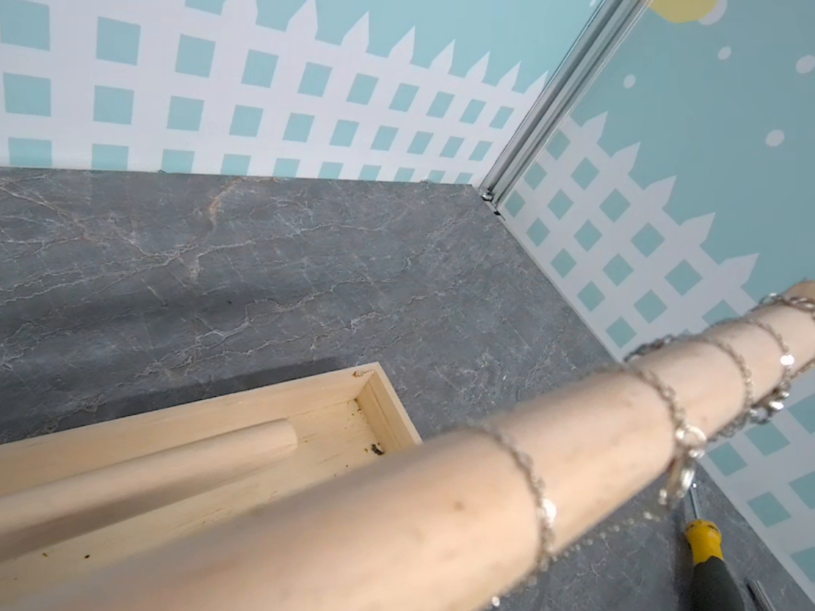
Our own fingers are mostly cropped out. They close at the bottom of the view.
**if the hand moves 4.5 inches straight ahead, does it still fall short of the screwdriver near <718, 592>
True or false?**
true

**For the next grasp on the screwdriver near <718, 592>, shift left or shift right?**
right

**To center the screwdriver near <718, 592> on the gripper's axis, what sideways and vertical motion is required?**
11.3 inches right; 10.2 inches down

